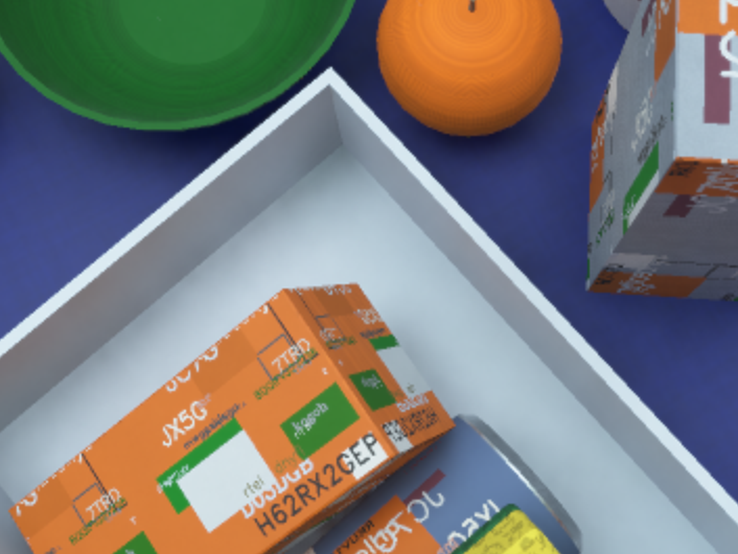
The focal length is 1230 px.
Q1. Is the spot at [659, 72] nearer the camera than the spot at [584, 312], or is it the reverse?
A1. the spot at [659, 72]

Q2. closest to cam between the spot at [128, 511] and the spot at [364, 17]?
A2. the spot at [128, 511]

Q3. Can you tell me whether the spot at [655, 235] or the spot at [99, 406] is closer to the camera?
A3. the spot at [655, 235]

